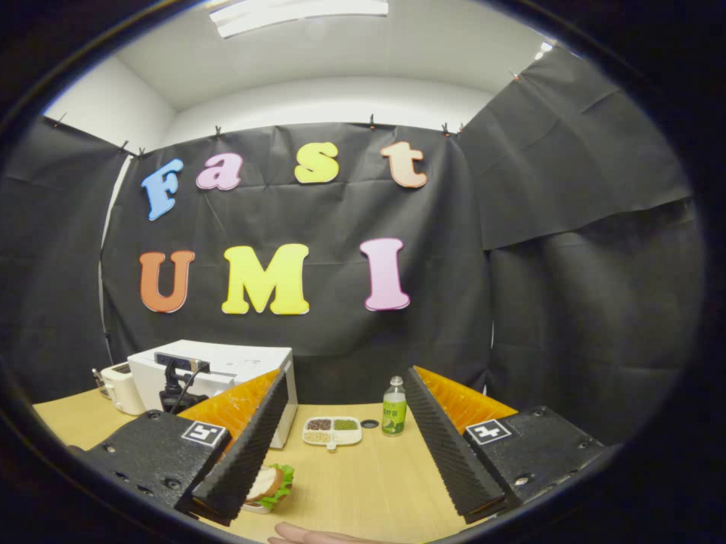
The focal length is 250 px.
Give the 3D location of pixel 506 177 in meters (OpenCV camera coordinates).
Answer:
(0.574, -0.416, 0.759)

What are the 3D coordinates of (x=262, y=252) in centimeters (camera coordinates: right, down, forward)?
(-39.5, -8.9, 89.5)

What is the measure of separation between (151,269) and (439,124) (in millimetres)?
1782

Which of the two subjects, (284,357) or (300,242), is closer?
(284,357)

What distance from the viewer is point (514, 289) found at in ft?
2.492

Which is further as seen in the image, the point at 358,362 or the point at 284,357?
the point at 358,362

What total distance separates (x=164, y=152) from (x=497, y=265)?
182.0cm

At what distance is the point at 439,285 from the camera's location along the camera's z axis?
92.5cm

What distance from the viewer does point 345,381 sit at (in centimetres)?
84.1

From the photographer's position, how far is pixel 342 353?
2.809 ft

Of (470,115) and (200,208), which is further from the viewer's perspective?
(470,115)

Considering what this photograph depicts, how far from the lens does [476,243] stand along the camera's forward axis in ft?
3.079

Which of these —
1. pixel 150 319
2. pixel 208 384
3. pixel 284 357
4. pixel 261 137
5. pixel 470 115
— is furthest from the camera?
pixel 470 115

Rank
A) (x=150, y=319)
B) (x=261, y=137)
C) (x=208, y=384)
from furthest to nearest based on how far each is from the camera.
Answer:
(x=261, y=137)
(x=150, y=319)
(x=208, y=384)

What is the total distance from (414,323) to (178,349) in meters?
0.851

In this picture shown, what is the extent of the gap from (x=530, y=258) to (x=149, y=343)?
1585 millimetres

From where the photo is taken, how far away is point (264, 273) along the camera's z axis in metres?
0.880

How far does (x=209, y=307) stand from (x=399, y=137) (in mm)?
1248

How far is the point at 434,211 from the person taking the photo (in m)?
0.951

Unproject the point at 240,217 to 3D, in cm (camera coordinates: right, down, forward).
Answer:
(-50.4, -26.4, 88.5)

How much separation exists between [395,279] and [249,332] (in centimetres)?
60.9

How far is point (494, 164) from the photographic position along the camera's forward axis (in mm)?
815

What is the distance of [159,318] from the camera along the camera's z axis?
29.52 inches
